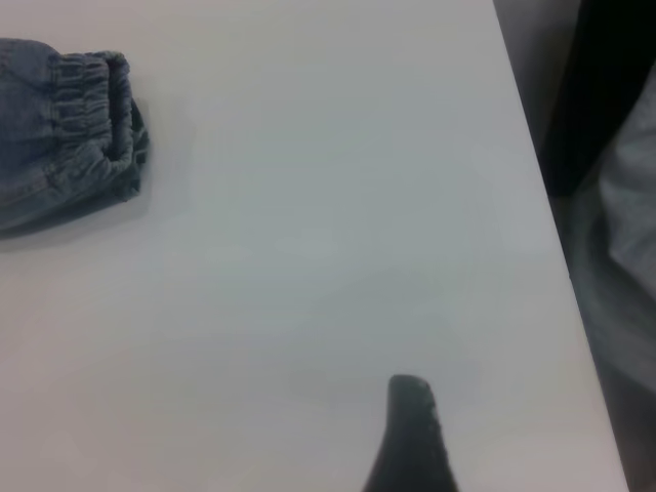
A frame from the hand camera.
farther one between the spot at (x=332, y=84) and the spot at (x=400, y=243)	The spot at (x=332, y=84).
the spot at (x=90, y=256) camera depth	0.495 m.
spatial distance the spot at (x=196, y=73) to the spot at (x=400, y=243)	0.265 m.
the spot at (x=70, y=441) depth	0.417 m.
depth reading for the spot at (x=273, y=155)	0.537 m.
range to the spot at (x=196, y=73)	0.591 m.
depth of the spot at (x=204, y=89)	0.580 m.
